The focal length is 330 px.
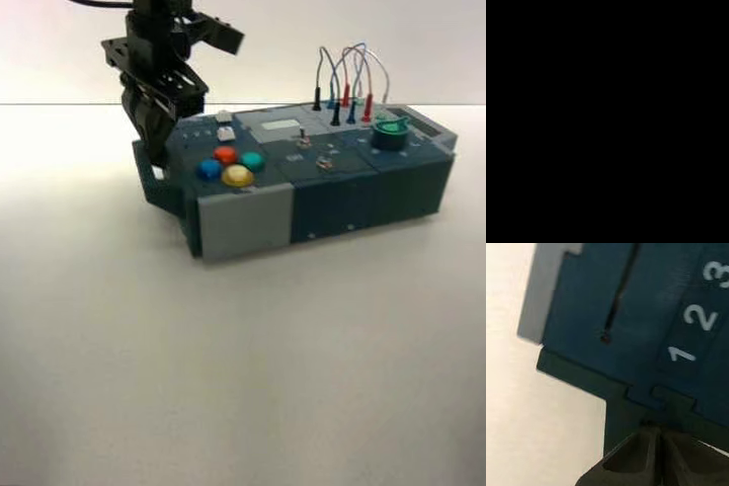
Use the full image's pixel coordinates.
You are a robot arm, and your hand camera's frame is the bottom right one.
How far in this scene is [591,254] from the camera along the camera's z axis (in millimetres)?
109

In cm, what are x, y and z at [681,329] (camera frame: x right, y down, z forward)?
(2.5, -1.2, 10.8)

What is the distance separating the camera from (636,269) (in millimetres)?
105

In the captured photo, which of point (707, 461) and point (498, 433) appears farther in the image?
point (498, 433)

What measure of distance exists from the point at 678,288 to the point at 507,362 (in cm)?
16.0

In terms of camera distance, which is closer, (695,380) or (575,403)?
(695,380)

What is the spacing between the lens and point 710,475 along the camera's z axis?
8.2 centimetres

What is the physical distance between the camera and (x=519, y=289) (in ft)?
0.684

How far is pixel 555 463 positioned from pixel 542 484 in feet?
0.092

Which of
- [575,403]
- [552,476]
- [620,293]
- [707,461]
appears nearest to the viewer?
[707,461]

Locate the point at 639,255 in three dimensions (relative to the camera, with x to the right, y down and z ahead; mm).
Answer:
(10, -34, 103)

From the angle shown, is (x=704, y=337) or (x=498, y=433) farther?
(x=498, y=433)

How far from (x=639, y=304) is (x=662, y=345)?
0.051 ft

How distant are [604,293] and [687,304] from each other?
2.8 centimetres

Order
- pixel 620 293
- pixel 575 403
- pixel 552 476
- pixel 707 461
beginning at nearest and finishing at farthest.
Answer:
1. pixel 707 461
2. pixel 620 293
3. pixel 575 403
4. pixel 552 476

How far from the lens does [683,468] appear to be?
0.089m

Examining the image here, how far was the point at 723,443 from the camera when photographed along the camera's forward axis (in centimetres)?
11.7

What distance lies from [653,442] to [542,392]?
0.461ft

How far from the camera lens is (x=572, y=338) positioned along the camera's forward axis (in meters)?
0.123

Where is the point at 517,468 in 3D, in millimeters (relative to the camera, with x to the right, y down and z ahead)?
(-73, 86, 272)

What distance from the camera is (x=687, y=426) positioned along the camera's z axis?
11.9 centimetres

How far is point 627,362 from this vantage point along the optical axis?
0.118 metres

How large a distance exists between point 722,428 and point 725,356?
2.8 cm
